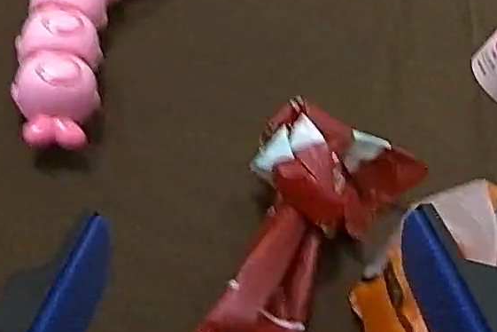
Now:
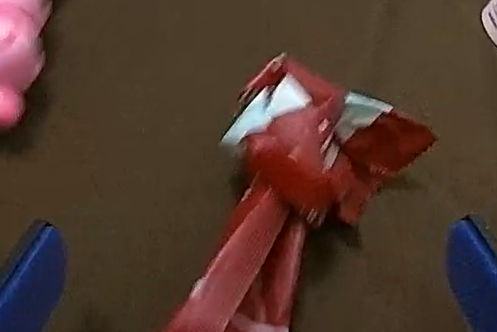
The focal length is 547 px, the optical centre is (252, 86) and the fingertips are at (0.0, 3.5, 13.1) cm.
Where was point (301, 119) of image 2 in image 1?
[316, 151]
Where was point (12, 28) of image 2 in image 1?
[71, 68]
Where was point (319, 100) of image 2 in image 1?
[330, 136]
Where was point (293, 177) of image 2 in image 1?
[310, 198]
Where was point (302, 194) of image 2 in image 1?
[317, 212]
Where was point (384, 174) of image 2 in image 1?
[383, 199]
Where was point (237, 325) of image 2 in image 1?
[265, 316]
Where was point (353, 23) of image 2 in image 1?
[359, 70]
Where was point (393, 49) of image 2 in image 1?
[395, 93]
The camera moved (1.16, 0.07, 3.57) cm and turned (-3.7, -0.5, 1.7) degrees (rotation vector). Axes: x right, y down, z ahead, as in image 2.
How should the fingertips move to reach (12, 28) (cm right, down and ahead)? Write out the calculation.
Same point in image 1: (71, 68)
Lens distortion: too large to triangulate
Depth by eye ≈ 15.7 cm
Right of the camera ≈ -7.4 cm
Down from the camera ≈ -1.8 cm
Offset = (right, down, depth) − fingertips = (-7.4, -1.8, 15.7) − (0.0, 3.5, 13.1) = (-7.4, -5.3, 2.6) cm
Between the fingers? no
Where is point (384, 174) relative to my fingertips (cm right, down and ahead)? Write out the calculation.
Same point in image 1: (383, 199)
Lens distortion: too large to triangulate
Depth by eye ≈ 19.1 cm
Right of the camera ≈ 4.7 cm
Down from the camera ≈ 3.2 cm
Offset = (right, down, depth) − fingertips = (4.7, 3.2, 19.1) − (0.0, 3.5, 13.1) = (4.7, -0.3, 6.0) cm
Between the fingers? no
